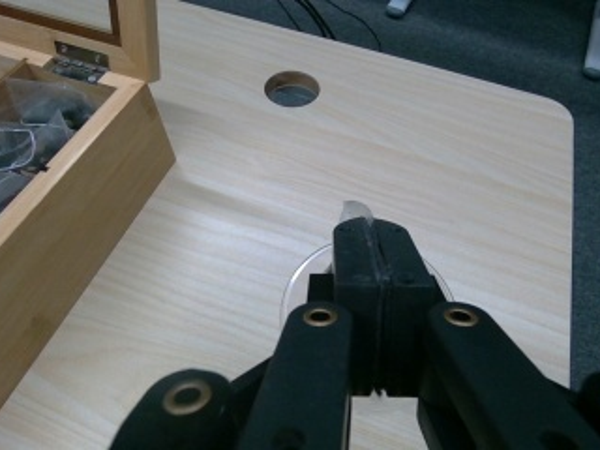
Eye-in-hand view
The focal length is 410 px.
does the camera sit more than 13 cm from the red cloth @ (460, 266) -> There isn't a red cloth in this view.
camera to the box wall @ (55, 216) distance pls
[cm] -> 22.4 cm from the camera.
